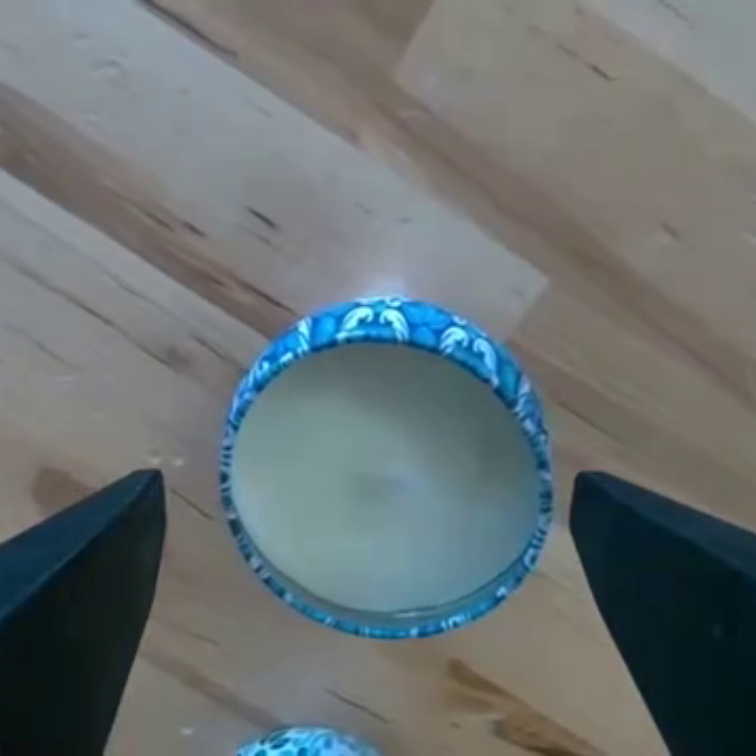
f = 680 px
[request] I want to know the distance between the gripper fingertips and the blue-patterned bowl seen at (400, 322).
[reply] 1 in
